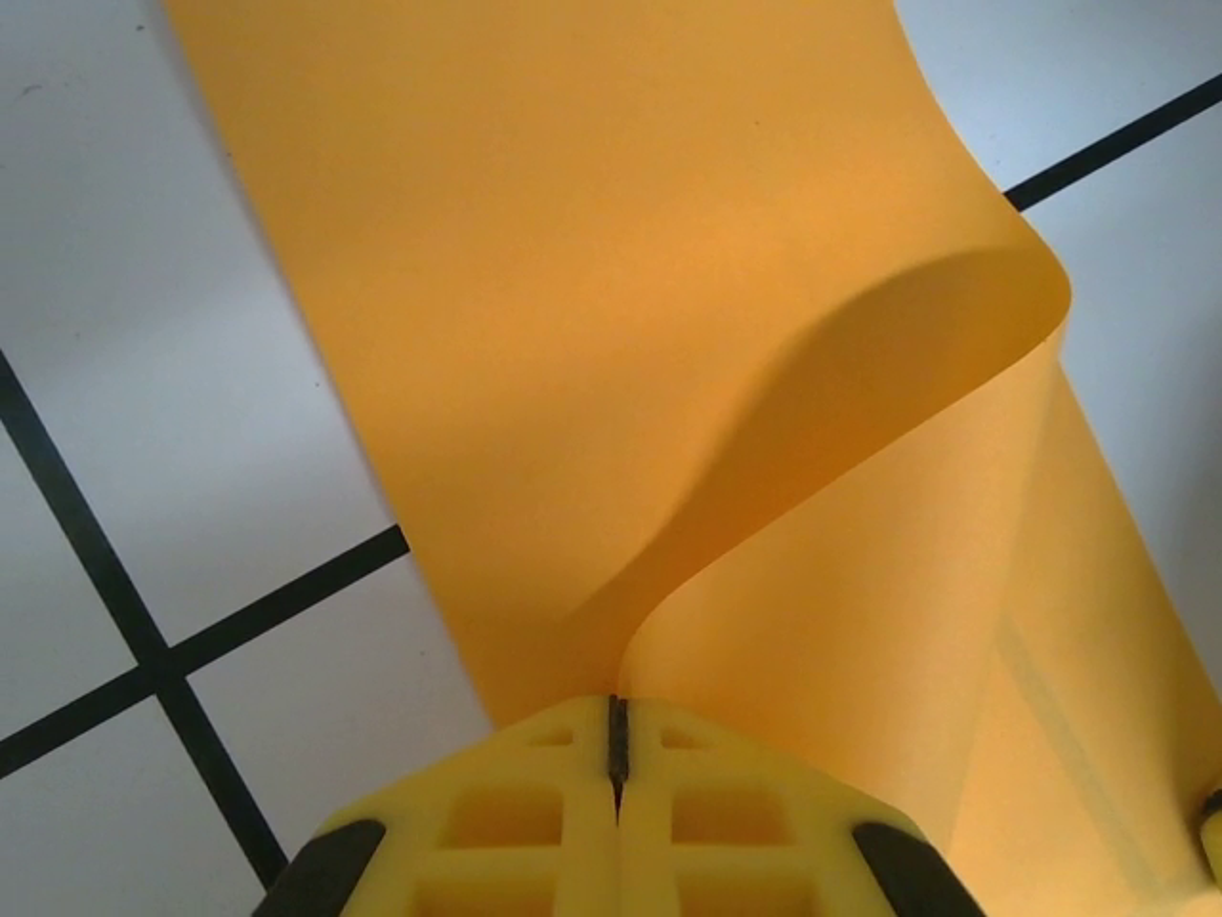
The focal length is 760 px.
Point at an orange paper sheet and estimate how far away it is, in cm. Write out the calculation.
Location: (684, 323)
Endpoints: (428, 580), (1066, 284)
Span in pixels = √((1066 - 428)² + (580 - 284)²) = 703 px
Real span ≈ 10.6 cm
Distance from the camera = focal length · real span / span in pixels = 760 · 10.6 / 703 = 11.5 cm
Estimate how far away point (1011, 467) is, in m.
0.111
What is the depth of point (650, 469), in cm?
10.4
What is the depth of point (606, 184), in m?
0.107
